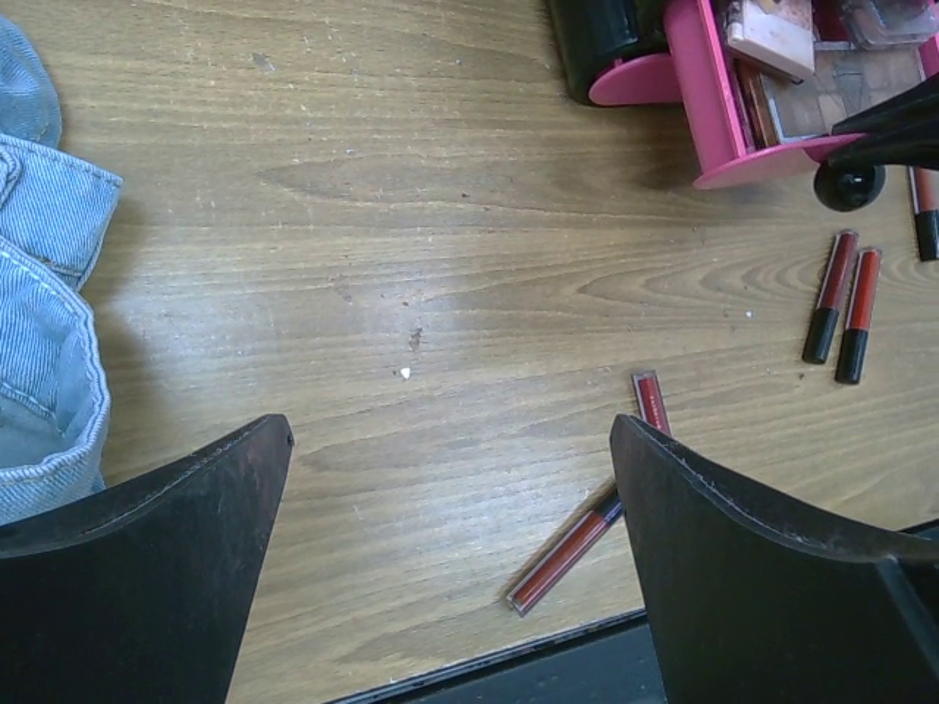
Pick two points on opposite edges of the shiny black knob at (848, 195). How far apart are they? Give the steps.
Real span ≈ 2.0 cm
Edges: (848, 210), (850, 169)
Apparent span = √((850 - 848)² + (210 - 169)²) = 41 px
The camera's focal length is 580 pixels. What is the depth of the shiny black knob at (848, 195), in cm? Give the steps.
Distance = focal length · real span / apparent span = 580 · 2.0 / 41 = 28.3 cm
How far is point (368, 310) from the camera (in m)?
0.284
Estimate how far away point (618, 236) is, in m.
0.343
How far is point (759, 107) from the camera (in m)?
0.262
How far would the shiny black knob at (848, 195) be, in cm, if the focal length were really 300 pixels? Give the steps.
Distance = focal length · real span / apparent span = 300 · 2.0 / 41 = 14.6 cm
